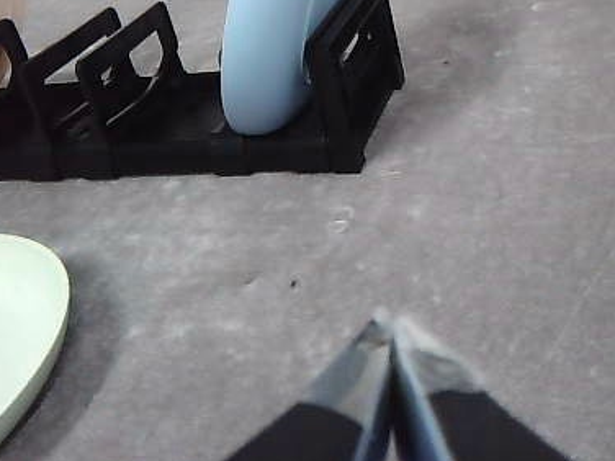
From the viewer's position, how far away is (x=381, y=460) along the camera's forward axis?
0.396 feet

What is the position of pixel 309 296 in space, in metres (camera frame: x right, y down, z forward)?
(0.001, 0.030, 0.341)

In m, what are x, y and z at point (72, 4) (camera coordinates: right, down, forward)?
(-0.265, -0.259, 0.869)

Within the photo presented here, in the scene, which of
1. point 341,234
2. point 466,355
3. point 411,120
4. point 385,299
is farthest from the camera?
point 411,120

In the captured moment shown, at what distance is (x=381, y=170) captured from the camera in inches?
16.32

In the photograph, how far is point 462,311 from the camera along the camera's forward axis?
30.7 cm

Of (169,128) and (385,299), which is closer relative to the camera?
(385,299)

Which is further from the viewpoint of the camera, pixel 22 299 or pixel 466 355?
pixel 22 299

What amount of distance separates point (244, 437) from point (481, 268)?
12.3cm

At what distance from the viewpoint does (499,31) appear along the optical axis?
0.530 meters

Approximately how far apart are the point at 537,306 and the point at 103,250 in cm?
23.9

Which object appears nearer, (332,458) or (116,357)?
(332,458)

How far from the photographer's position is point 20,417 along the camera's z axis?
0.314m

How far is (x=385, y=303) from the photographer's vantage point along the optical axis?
324mm

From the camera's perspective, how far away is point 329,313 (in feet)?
1.078

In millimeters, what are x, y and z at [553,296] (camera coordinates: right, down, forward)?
(102, 28, 300)

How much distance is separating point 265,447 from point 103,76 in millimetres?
448

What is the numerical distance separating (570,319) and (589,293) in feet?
0.055

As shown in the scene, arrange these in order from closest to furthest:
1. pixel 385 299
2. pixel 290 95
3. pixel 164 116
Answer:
pixel 385 299 < pixel 290 95 < pixel 164 116

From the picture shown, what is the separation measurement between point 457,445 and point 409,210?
294 millimetres

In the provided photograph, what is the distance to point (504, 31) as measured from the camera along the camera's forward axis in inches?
20.81

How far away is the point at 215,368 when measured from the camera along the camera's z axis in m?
0.321

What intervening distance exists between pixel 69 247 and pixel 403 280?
20.0 centimetres
